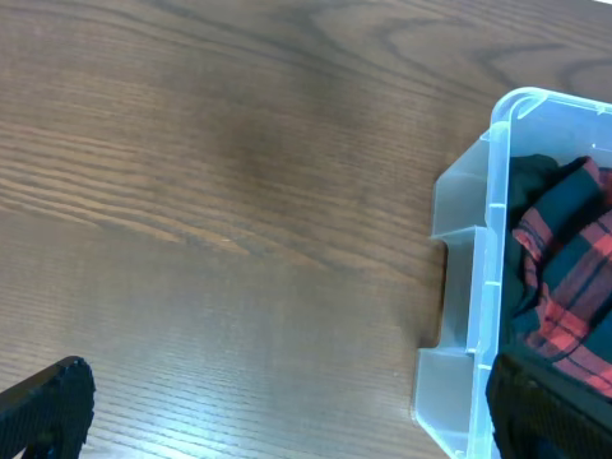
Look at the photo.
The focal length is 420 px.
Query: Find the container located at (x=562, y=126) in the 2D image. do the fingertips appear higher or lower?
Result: Lower
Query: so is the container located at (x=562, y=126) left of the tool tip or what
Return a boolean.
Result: False
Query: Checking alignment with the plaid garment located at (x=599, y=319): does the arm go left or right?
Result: right
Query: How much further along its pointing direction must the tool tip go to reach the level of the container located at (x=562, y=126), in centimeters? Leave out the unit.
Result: 23.6
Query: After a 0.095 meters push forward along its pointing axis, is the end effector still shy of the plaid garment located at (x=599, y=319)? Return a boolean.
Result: True
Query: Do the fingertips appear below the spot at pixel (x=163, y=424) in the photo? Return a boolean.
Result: False
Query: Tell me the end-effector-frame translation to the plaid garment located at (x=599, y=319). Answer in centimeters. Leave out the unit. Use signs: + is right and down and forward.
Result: 22.6, 11.2, 16.3
